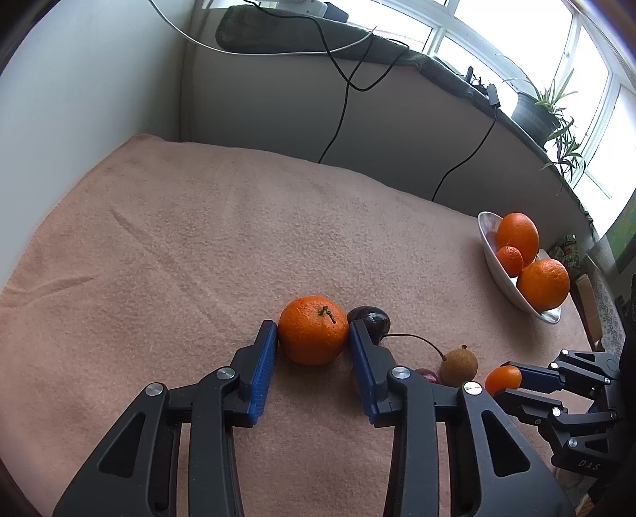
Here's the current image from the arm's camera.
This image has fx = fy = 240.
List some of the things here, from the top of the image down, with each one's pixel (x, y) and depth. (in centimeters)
1. white bowl: [488, 222]; 26.9 cm
2. orange fruit: [511, 259]; 20.4 cm
3. orange fruit: [313, 330]; 10.9 cm

